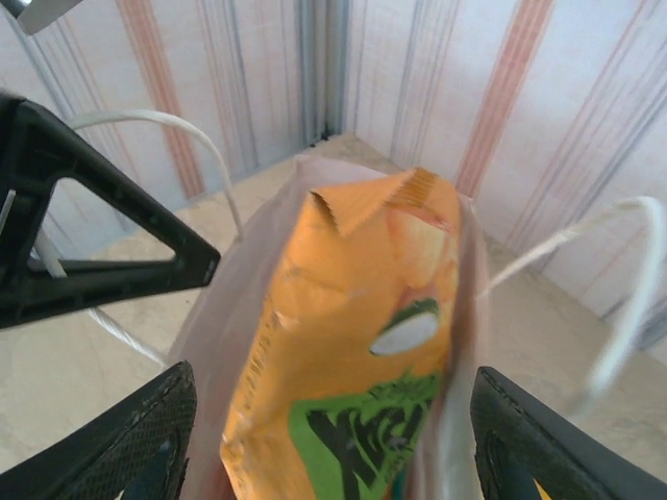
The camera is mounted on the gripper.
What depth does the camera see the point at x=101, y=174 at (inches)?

4.8

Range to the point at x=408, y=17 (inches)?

19.9

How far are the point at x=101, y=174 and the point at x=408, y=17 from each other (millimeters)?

493

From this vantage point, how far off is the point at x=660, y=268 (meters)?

0.405

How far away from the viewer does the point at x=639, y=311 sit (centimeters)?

43.5

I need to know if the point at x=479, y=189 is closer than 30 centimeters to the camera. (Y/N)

N

